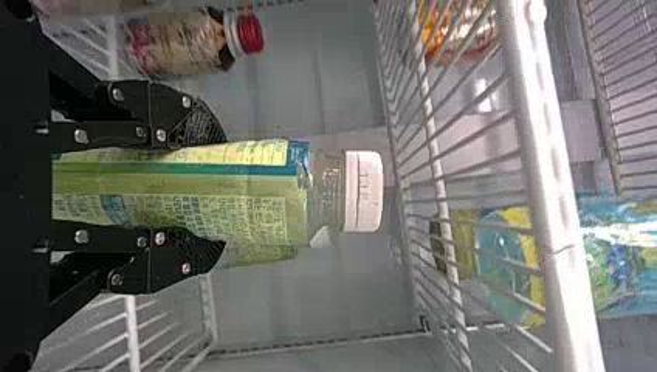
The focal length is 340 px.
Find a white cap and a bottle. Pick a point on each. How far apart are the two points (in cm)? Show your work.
White cap: pixel (363, 174), depth ~ 15.6 cm
Bottle: pixel (189, 42), depth ~ 32.3 cm
Difference in the image plane ~ 20.2 cm
Depth difference = 32.3 - 15.6 = 16.7 cm
Total distance = sqrt(difference in the image plane**2 + depth difference**2) = sqrt(20.2**2 + 16.7**2) = 26.2 cm
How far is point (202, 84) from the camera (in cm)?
49.3
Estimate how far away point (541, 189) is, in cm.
12.3
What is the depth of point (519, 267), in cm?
15.4
